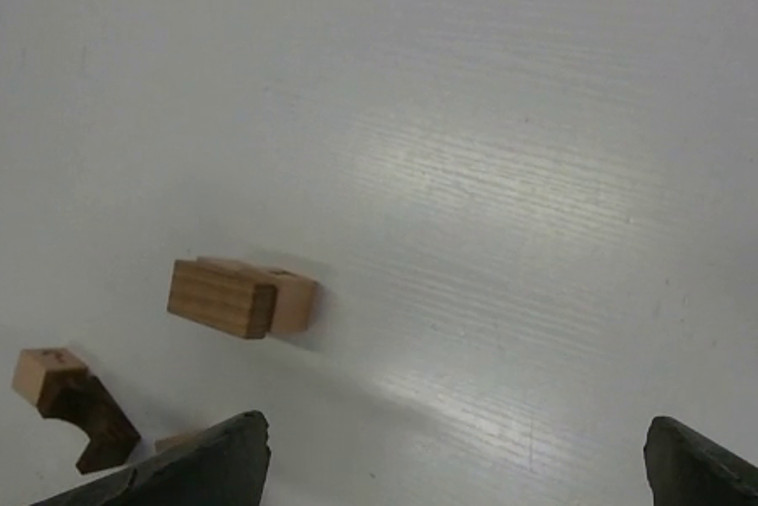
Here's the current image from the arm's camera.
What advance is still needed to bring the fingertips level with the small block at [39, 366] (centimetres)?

18.2

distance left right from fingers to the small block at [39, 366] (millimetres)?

left 285

